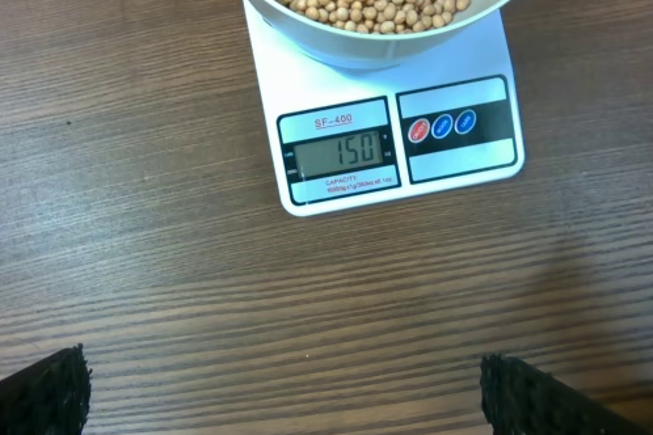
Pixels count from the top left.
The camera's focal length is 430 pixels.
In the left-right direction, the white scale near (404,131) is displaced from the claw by 6.5 centimeters to the right.
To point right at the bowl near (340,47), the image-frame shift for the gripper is up.
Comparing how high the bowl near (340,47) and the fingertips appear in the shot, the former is higher.
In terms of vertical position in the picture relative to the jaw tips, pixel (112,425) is further down.
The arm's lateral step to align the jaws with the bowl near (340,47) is 2.0 centimeters to the right.
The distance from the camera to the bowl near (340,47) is 19.2 centimeters.
